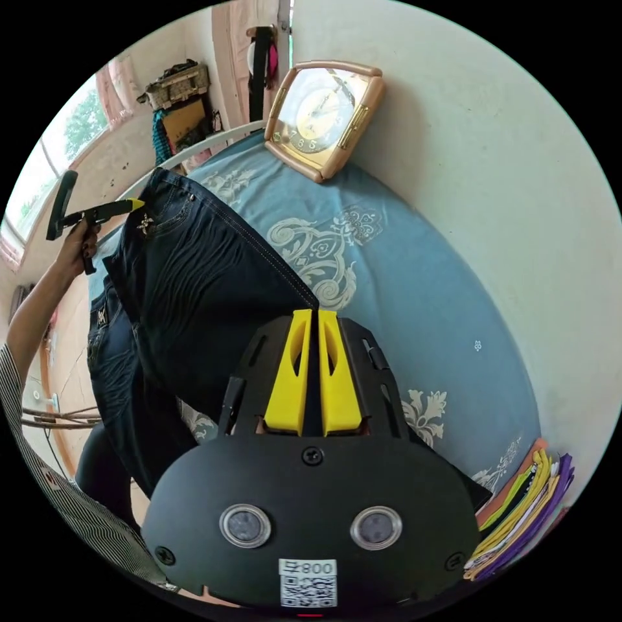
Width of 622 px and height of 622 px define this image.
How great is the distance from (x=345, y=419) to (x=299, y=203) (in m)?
0.43

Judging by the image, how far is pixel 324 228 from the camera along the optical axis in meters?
0.34

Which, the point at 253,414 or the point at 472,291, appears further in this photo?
the point at 472,291

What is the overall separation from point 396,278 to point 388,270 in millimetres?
21

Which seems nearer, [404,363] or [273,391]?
[273,391]

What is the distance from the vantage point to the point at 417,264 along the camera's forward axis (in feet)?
1.06

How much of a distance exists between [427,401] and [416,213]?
417mm

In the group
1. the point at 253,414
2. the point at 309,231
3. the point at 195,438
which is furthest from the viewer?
the point at 309,231

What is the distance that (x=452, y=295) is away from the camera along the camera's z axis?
306mm

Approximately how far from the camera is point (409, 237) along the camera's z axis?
34.2 cm

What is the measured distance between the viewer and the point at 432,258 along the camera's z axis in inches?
12.91

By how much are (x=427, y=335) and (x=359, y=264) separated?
177 millimetres

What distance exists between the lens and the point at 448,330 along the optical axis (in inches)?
11.29

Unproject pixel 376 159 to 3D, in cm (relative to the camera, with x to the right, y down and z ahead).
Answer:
(15.9, -40.3, 34.4)

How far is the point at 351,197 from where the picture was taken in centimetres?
37.0

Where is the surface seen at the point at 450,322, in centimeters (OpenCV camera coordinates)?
(26.1, 0.9, 29.1)

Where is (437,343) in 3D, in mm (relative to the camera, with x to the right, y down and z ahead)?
(219, 45, 281)

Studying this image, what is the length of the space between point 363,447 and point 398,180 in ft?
1.70

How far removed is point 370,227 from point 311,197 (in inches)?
6.17

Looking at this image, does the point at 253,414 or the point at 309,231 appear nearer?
the point at 253,414

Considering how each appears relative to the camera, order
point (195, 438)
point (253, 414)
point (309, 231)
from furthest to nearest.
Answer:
point (309, 231), point (195, 438), point (253, 414)

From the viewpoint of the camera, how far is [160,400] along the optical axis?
0.22 metres

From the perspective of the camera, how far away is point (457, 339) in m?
0.28
